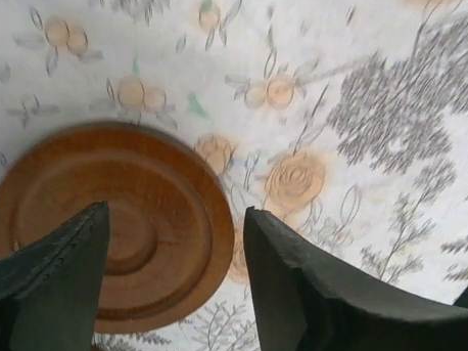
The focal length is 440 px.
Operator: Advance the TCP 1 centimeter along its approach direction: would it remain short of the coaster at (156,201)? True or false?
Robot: true
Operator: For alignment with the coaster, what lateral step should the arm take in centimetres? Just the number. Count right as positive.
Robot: -0.9
